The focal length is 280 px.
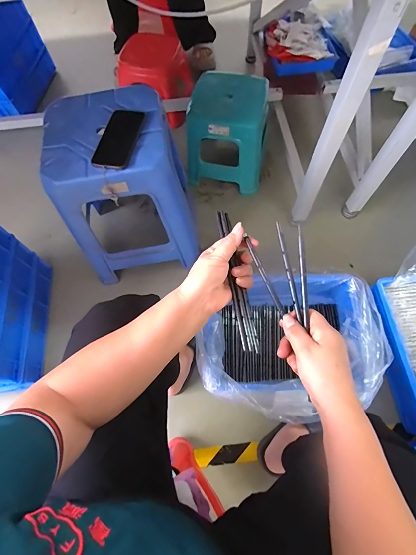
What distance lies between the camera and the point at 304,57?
3.526 ft

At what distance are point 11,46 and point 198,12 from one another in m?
0.79

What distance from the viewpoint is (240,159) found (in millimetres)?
953

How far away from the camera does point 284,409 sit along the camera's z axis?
67.4 cm

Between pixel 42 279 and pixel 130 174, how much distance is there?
0.53 metres

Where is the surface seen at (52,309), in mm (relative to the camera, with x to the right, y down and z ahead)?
(-586, 119, 1066)

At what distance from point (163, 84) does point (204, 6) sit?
518 mm

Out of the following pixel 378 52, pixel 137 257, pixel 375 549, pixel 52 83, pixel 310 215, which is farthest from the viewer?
pixel 52 83

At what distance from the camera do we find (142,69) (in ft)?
3.54

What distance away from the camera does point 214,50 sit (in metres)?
1.34

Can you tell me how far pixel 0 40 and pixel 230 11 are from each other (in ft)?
3.10

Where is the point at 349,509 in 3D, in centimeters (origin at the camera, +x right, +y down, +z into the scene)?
(14.0, 23.0, 27.9)

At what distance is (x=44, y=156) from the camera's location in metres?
0.62

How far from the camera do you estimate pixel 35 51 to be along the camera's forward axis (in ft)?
4.05

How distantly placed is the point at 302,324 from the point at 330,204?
2.746ft

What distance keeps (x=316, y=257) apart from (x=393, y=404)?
19.31 inches

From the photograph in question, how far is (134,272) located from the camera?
930 millimetres

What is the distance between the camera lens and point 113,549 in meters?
0.21

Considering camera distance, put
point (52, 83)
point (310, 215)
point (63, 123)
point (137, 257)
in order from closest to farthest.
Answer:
1. point (63, 123)
2. point (137, 257)
3. point (310, 215)
4. point (52, 83)

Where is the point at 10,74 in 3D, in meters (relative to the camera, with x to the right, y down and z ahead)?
(-0.849, -0.868, 1.210)

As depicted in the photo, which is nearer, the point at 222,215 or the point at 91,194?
the point at 222,215

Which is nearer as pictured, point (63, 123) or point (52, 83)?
point (63, 123)

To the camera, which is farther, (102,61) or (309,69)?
(102,61)
